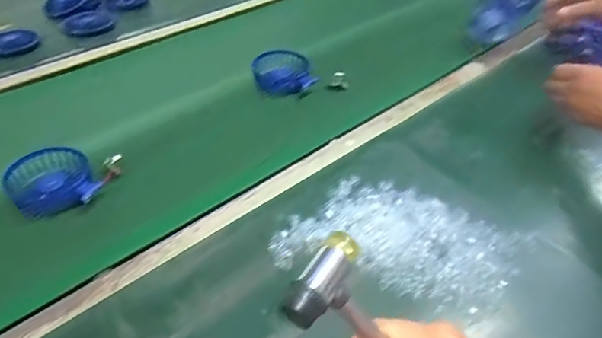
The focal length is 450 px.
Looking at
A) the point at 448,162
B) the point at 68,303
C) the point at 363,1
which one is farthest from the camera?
the point at 363,1

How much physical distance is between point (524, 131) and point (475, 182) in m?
0.151

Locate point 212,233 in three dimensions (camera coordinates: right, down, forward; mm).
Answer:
(-93, 68, 476)

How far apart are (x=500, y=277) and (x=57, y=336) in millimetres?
409

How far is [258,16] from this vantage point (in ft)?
3.191

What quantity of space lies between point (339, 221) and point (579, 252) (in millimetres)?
263

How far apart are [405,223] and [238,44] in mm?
629

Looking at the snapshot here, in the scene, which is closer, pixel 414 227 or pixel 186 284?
pixel 186 284

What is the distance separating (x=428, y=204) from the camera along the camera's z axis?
0.503 metres

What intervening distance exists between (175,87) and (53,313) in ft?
1.952

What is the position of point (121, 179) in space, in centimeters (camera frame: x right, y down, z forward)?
(-30.4, 1.7, 76.7)

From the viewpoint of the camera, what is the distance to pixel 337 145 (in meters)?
0.591

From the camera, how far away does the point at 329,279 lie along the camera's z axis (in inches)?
9.99

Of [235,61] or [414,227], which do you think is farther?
[235,61]

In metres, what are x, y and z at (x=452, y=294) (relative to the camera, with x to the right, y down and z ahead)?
(0.144, 0.119, 0.432)

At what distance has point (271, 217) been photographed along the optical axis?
0.493 metres

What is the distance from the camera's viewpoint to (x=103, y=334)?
0.392 meters

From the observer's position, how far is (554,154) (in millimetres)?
620

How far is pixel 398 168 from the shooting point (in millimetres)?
568

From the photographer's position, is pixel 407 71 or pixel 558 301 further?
pixel 407 71

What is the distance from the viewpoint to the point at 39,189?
502mm

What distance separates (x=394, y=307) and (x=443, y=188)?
0.608ft

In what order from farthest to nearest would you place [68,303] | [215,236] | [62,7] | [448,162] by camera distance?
[62,7] > [448,162] > [215,236] > [68,303]
